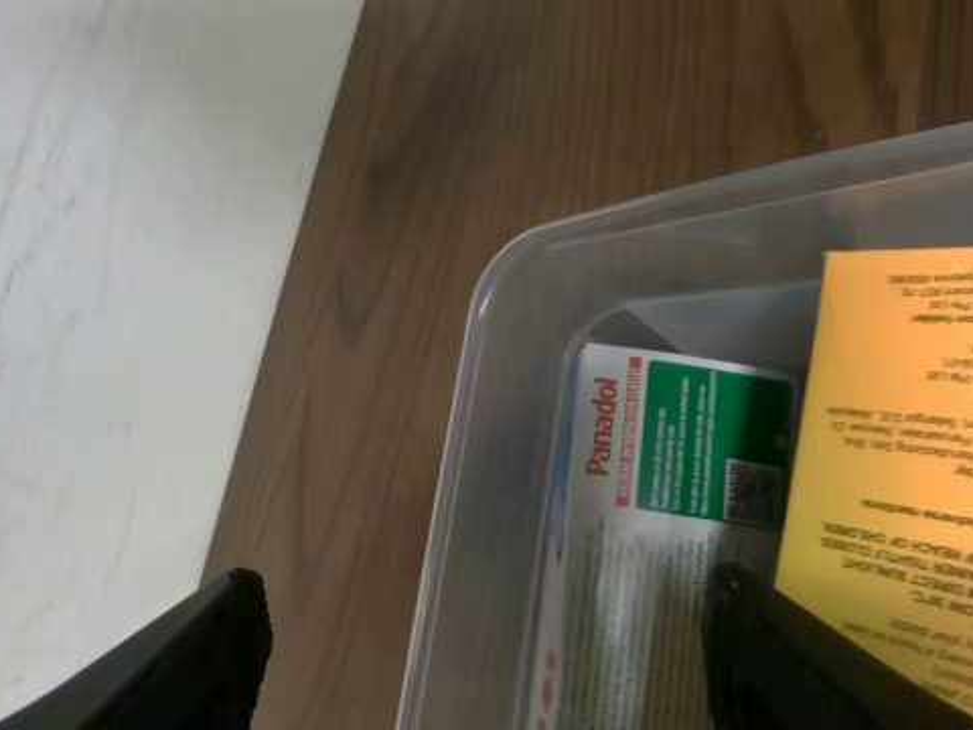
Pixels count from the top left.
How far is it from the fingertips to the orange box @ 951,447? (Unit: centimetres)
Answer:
Close to 7.2 cm.
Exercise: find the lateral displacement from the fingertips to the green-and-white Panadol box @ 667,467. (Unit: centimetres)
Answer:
My estimate is 4.5 cm to the right.
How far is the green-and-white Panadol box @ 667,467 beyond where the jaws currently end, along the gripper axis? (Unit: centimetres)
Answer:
The green-and-white Panadol box @ 667,467: 5.2 cm.
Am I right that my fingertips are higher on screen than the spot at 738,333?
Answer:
No.
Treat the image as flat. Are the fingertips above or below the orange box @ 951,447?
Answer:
In the image, the fingertips are below the orange box @ 951,447.
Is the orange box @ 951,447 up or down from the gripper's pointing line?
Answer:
Move up.
